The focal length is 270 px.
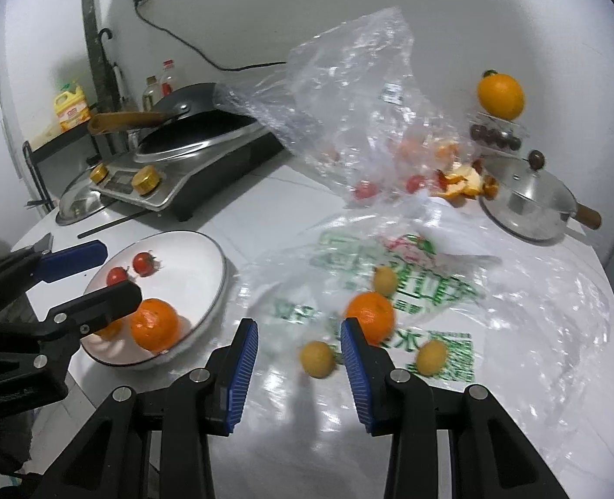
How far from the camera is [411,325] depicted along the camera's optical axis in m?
0.209

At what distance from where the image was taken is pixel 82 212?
0.475 meters

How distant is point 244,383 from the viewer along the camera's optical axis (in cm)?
8.4

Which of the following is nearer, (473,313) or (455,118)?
(473,313)

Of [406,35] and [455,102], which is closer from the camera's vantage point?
[406,35]

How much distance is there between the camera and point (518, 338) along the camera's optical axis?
16.7 centimetres

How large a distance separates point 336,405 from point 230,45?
80.8cm

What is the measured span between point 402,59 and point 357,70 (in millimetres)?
71

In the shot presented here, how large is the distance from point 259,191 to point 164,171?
0.153 meters

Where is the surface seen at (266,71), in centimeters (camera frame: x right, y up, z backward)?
(-10.2, 46.4, -58.1)

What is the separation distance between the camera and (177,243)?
0.286m

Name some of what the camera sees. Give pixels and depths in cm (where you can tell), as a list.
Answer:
- printed plastic bag (433, 283): 23.8 cm
- lidded steel pot (529, 205)
- tangerine (370, 316): 18.3 cm

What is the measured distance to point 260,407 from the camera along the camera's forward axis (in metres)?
0.163

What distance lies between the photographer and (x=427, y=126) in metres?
0.312

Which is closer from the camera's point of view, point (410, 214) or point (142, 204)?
point (410, 214)

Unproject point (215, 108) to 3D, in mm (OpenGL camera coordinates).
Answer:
(-177, 275, -450)

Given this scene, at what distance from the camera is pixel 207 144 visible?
372 mm

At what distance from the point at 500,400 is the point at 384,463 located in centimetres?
10.1
